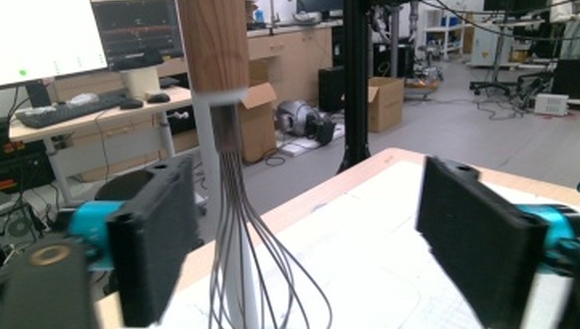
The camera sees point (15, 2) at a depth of 1.36 m.
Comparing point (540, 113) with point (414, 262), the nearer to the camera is point (414, 262).
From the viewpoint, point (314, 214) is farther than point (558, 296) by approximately 0.20 m.
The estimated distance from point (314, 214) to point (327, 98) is 3.05 m.
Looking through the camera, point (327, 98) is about 3.55 m away.
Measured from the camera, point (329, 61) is 3.80 m away.
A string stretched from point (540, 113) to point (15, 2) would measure 3.75 m.
